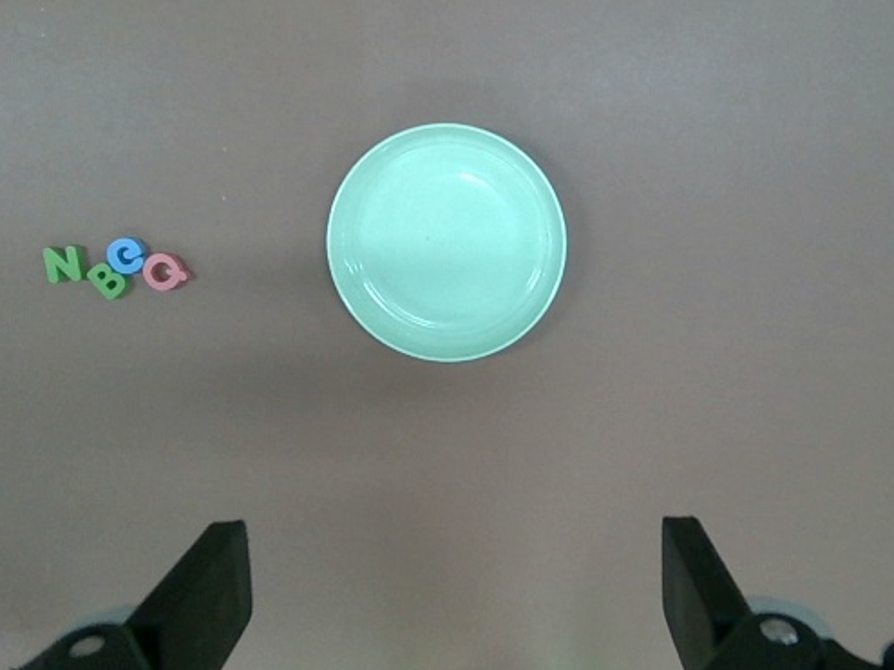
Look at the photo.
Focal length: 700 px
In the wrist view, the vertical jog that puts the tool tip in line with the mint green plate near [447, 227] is 5.1 cm up.
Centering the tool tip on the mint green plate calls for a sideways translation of 3.1 cm to the left.
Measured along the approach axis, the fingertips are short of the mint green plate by 44.3 cm.
